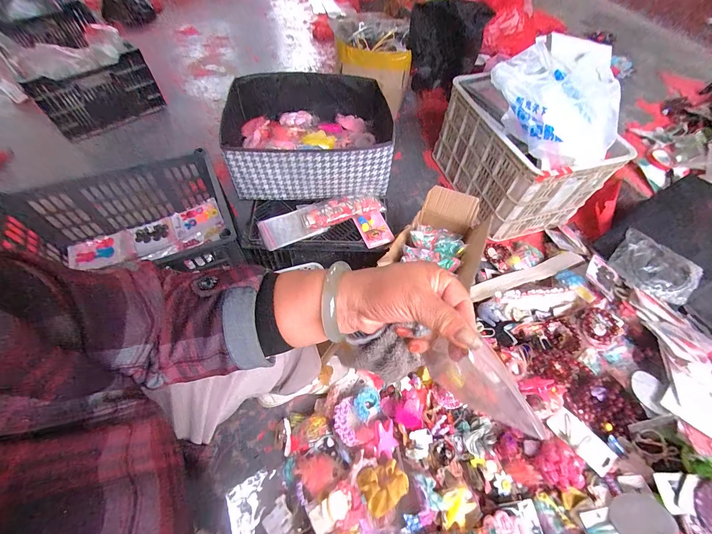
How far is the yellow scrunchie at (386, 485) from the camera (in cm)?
60.2
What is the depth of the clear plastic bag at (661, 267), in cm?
86.4
